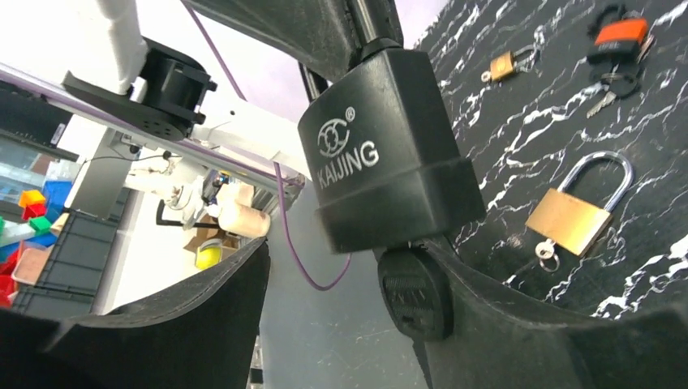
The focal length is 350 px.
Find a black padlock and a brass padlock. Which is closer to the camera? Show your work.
Black padlock: at (397, 190), depth ≈ 8.7 cm
Brass padlock: at (565, 219), depth ≈ 36.4 cm
Comparison: 8.7 < 36.4
Answer: black padlock
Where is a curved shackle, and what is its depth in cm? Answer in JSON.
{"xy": [612, 156], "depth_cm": 35.9}
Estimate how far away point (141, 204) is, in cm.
272.4
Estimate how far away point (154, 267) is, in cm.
241.9
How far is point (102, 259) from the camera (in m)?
2.202
